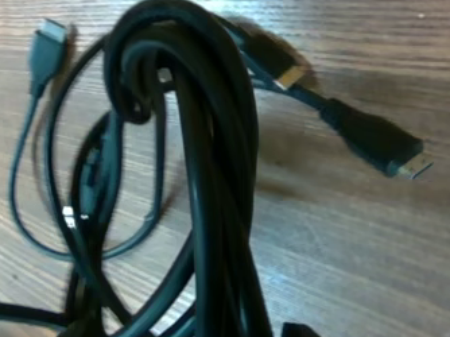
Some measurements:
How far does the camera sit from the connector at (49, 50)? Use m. 0.277 meters
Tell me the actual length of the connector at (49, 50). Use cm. 5.1 centimeters
